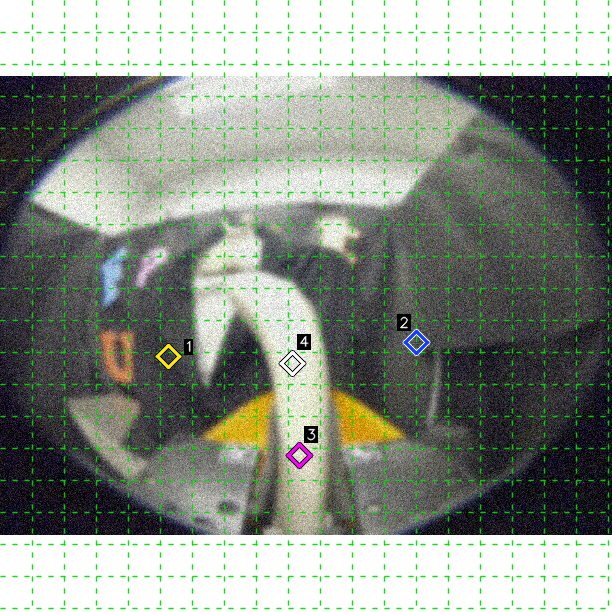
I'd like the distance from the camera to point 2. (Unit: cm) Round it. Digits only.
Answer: 70
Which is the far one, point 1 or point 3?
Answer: point 1
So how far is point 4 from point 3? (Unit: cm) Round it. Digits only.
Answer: 6
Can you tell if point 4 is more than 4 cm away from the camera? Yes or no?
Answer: Yes
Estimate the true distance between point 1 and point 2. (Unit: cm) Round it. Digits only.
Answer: 78
